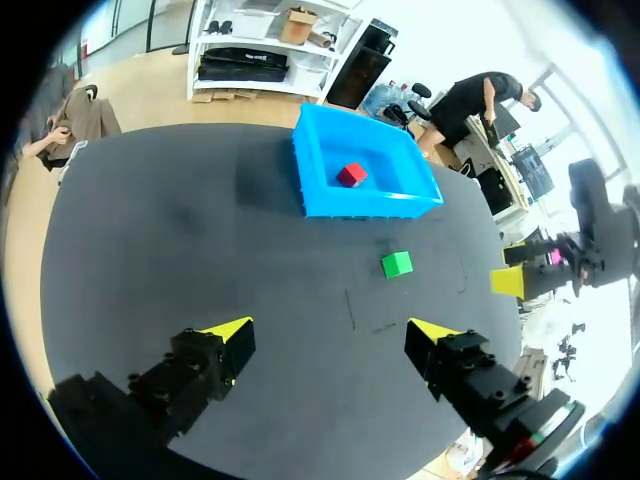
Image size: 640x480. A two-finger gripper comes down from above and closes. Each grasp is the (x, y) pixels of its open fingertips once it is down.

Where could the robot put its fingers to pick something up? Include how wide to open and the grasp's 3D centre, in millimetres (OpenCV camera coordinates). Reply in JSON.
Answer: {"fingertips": [[388, 242], [402, 290]], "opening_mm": 75, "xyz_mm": [97, 32, 299]}

